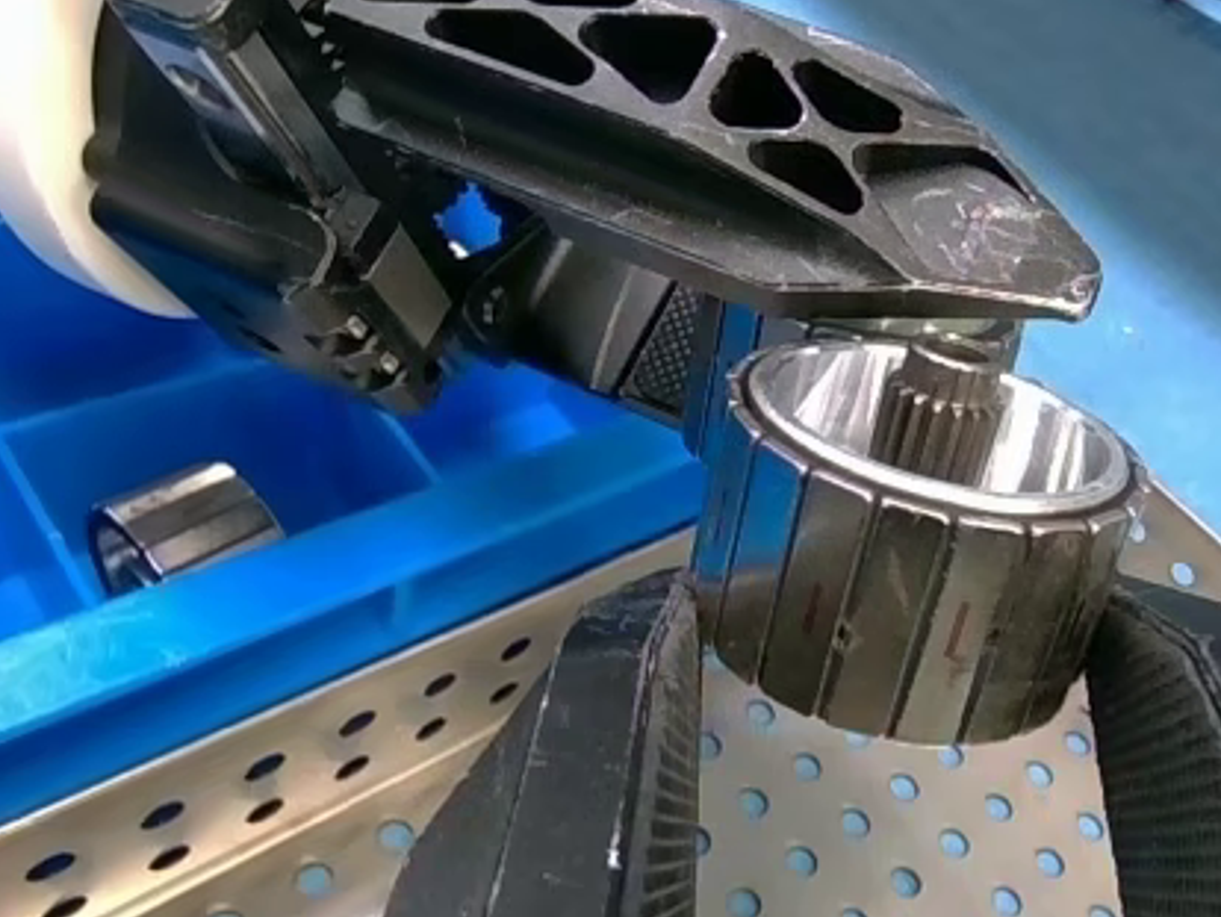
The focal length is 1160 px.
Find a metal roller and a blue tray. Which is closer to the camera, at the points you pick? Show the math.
Metal roller: at (901, 602), depth ≈ 8.4 cm
Blue tray: at (508, 485), depth ≈ 18.3 cm
Depths: 8.4 < 18.3
Closer: metal roller
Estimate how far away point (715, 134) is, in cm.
9.3
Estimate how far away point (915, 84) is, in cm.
9.8
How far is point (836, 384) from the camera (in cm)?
9.4
